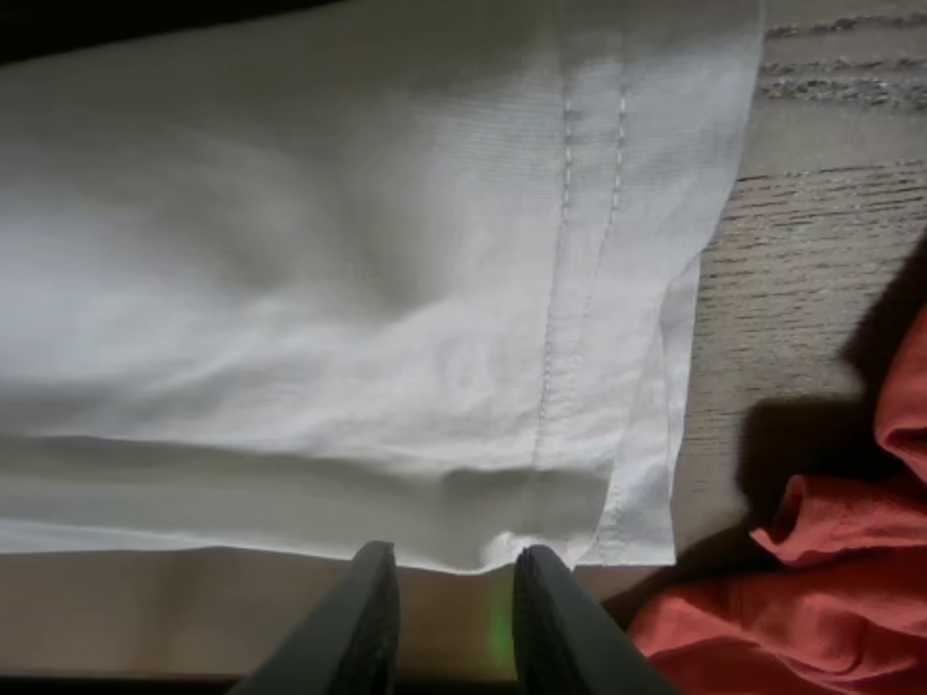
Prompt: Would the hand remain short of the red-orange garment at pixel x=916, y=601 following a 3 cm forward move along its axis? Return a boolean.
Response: true

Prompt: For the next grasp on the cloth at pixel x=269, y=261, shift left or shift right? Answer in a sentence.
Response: Relative to my fingers, the cloth at pixel x=269, y=261 is on my left.

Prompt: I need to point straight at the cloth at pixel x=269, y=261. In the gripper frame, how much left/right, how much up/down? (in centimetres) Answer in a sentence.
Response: Aligning the claw with the cloth at pixel x=269, y=261 in gripper coordinates takes 3.3 cm left and 3.8 cm up.

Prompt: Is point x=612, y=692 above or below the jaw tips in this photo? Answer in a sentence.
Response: In the photo, point x=612, y=692 is below the jaw tips.

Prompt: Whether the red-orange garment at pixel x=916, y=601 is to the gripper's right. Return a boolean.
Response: true

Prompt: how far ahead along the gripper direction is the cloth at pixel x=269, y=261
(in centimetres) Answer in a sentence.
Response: The axial distance from the jaws to the cloth at pixel x=269, y=261 is 3.7 cm.

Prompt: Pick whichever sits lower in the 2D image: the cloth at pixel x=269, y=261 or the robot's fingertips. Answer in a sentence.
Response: The robot's fingertips are lower in the 2D image.

